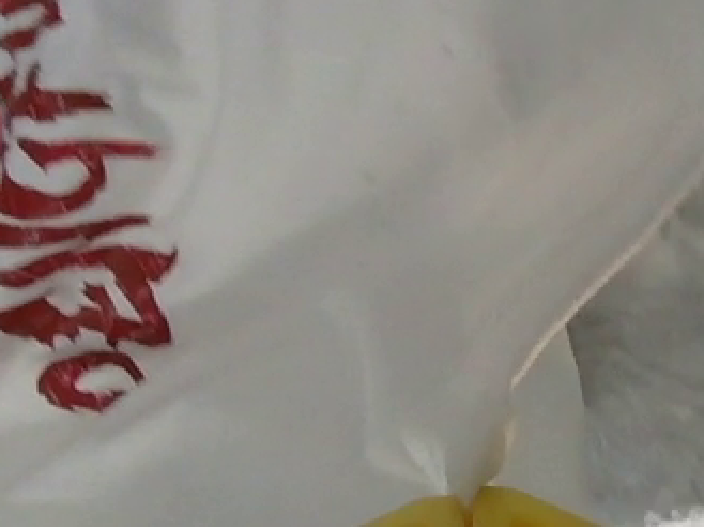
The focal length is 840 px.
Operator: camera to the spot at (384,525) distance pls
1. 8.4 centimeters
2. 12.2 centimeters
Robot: 1
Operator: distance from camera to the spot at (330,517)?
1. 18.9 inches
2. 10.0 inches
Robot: 2
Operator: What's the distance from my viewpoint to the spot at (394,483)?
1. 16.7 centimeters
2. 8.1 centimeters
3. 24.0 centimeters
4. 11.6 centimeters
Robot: 3
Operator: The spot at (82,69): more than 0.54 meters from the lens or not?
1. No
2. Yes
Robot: 1
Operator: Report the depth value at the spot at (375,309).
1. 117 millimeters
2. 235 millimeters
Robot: 2
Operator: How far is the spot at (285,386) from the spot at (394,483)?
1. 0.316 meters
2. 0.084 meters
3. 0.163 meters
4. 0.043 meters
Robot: 4
